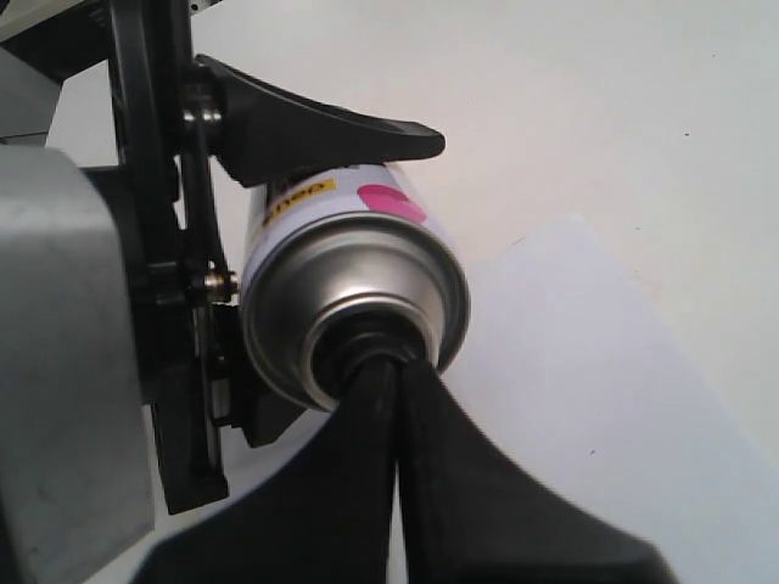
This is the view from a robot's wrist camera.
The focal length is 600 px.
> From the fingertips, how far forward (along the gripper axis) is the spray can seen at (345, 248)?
3.2 cm or so.
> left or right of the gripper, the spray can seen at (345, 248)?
Left, judging by the image.
